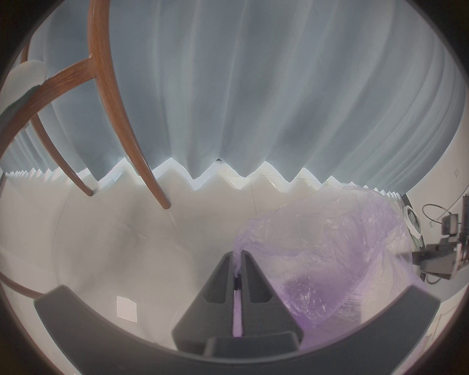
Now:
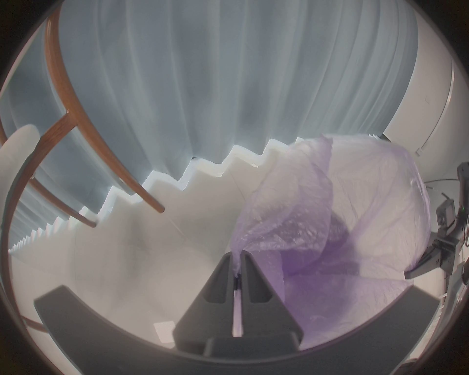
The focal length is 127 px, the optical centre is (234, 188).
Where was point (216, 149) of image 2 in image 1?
[245, 159]
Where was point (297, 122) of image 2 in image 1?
[337, 160]
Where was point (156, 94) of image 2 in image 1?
[204, 76]
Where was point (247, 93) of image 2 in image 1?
[301, 113]
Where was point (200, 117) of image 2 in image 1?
[244, 120]
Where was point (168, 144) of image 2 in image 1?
[197, 137]
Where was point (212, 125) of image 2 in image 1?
[253, 133]
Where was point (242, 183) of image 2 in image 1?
[261, 206]
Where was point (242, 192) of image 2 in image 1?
[258, 215]
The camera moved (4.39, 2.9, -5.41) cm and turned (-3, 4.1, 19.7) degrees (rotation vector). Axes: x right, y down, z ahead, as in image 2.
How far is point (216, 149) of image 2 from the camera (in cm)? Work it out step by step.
Match in image 1: (245, 159)
Lens distortion: small
With the camera's turn undone = (245, 159) rotated by (3, -4.1, -19.7) degrees = (224, 152)
Shift in x = 224 - 216 = 8 px, too small to triangulate
Depth by eye: about 46.2 cm
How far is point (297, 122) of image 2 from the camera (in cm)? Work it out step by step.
Match in image 1: (337, 160)
Lens distortion: too large to triangulate
Depth by eye: about 51.8 cm
